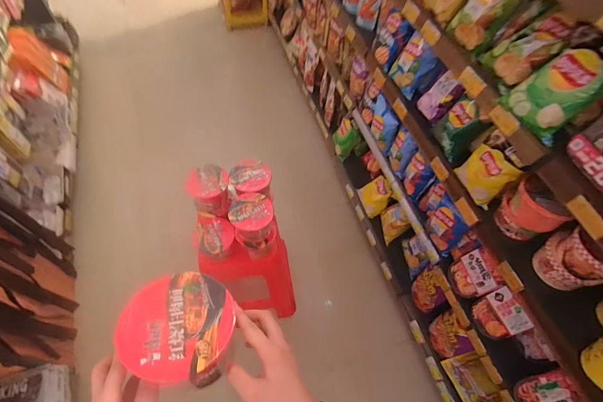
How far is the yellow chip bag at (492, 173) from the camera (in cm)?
91.7
